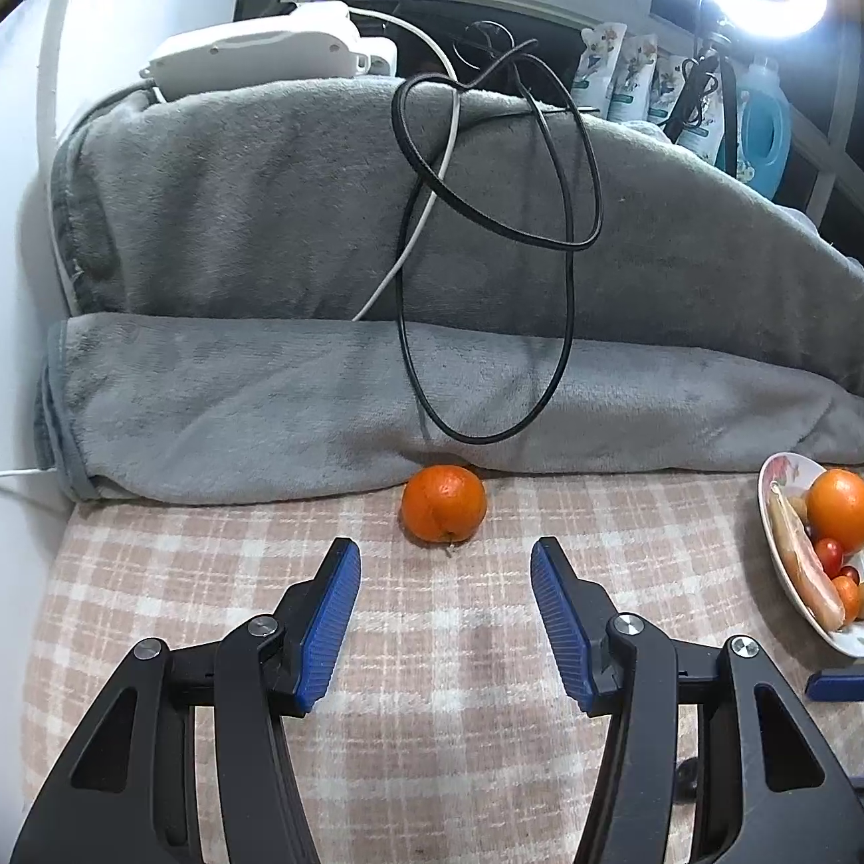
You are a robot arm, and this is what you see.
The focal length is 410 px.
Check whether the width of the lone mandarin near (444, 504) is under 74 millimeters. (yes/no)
yes

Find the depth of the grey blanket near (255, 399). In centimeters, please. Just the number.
19.4

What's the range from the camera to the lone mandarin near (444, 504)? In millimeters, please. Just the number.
184

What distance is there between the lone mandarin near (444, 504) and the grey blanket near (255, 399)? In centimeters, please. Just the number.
11.0

